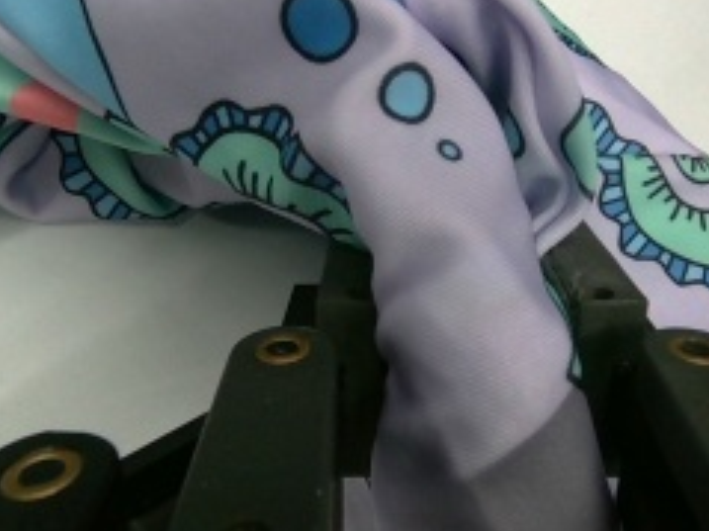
### Which is nearer to us in this shot, the surface at [87, 307] or the surface at [277, 407]?
the surface at [277, 407]

### camera to the surface at [597, 280] distance pls
(Unit: cm)
8.2 cm

### Estimate the distance from the camera to the surface at [493, 22]. (Unit: cm)
8.5 cm

